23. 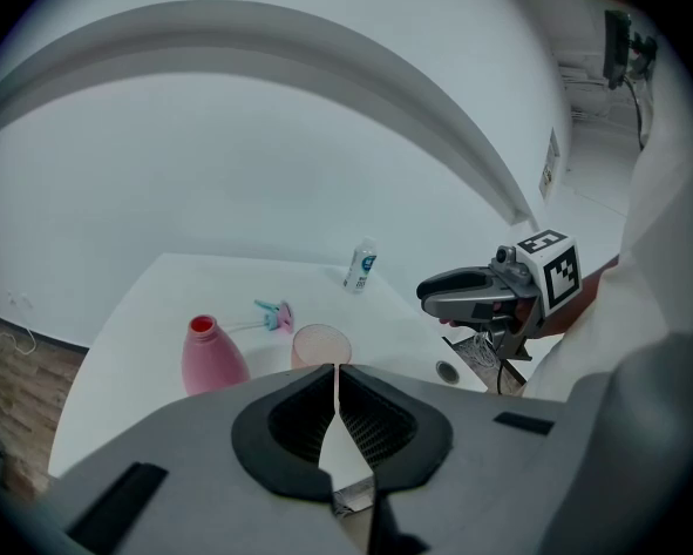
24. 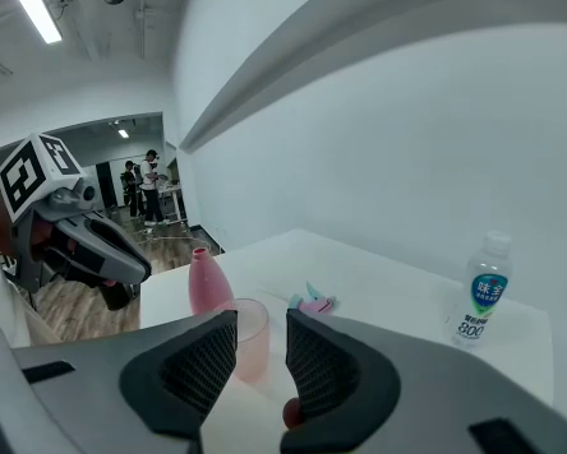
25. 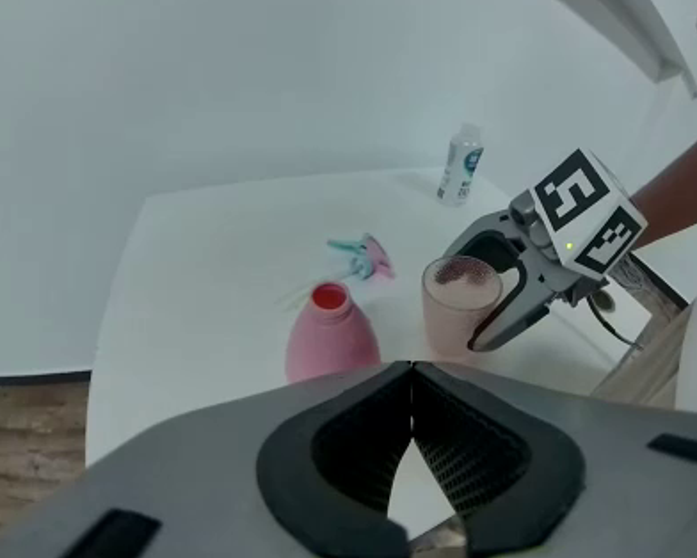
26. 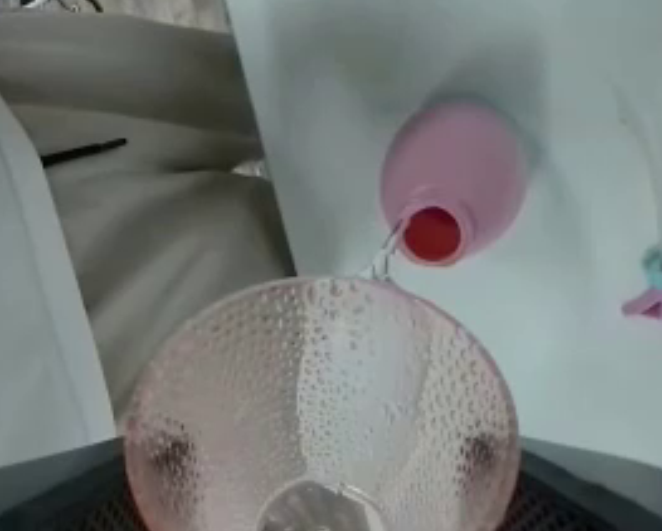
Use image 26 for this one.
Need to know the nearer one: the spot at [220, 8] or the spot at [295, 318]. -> the spot at [295, 318]
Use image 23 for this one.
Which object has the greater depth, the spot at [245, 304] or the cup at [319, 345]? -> the spot at [245, 304]
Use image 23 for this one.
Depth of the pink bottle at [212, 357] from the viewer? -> 0.120 meters
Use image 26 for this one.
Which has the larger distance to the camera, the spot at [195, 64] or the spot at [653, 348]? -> the spot at [195, 64]
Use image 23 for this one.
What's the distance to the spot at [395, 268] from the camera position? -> 0.883 meters
